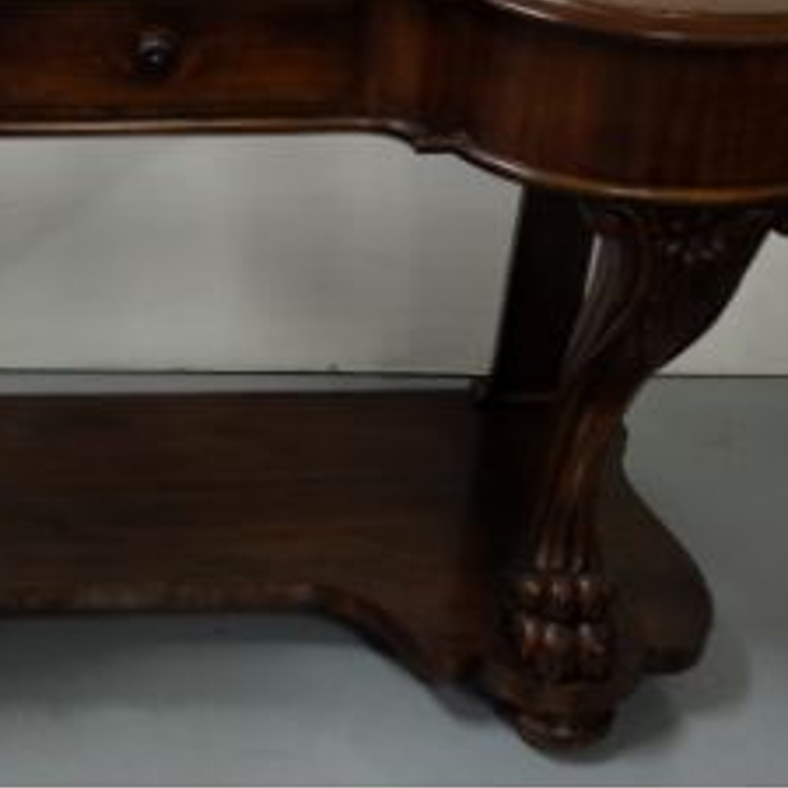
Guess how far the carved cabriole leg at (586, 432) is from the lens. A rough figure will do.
2.1 meters.

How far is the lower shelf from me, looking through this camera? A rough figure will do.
2.3 meters.

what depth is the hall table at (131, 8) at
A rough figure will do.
1.9 meters.

